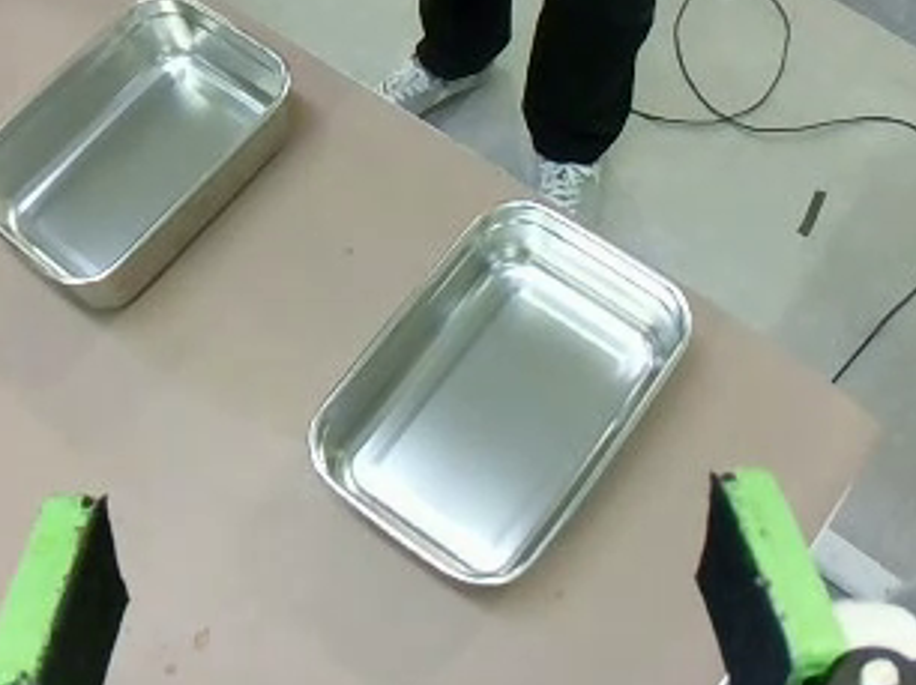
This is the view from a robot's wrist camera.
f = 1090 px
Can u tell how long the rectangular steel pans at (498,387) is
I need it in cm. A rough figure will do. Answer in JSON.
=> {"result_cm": 19}
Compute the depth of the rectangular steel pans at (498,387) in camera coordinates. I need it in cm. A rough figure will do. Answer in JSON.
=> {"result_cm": 57}
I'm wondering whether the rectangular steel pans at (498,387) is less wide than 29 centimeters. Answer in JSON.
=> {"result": true}
